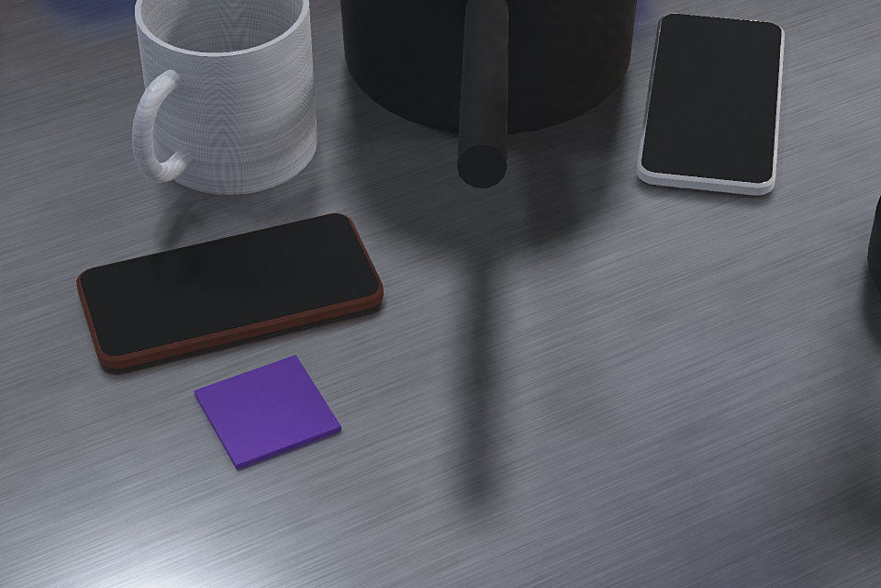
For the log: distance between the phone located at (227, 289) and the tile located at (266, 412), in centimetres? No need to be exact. 8 cm
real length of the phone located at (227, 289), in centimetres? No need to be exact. 14 cm
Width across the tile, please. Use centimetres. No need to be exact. 5 cm
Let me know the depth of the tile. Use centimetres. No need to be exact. 87 cm
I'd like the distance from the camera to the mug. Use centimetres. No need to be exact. 94 cm
